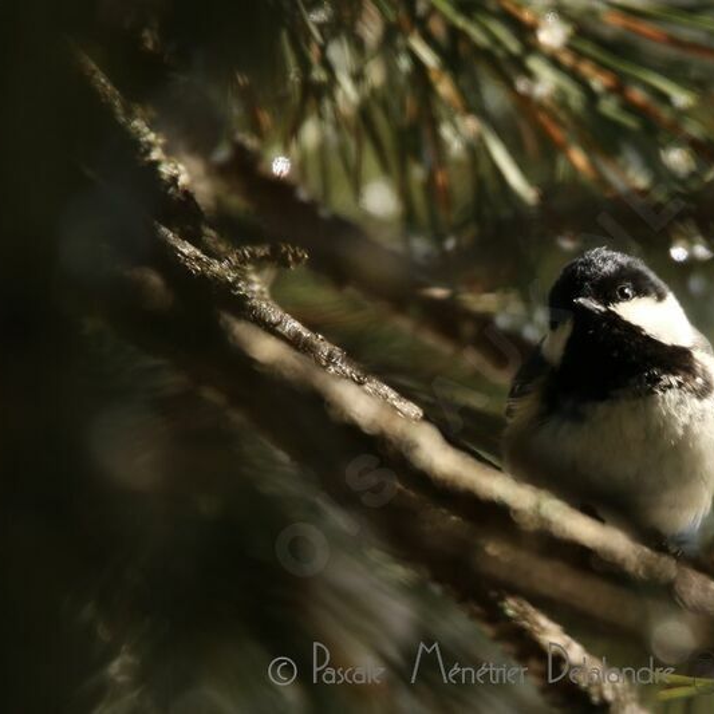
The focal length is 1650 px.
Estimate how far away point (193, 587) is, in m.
0.20
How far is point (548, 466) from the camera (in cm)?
32.0
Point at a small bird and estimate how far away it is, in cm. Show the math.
Location: (622, 403)
Opposite edges: (584, 253), (665, 540)
Apparent size = √((665 − 584)² + (540 − 253)²) = 298 px
Physical size ≈ 5.8 cm
Depth = focal length × physical size / apparent size = 1650 × 5.8 / 298 = 32.1 cm
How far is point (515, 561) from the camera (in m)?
0.20
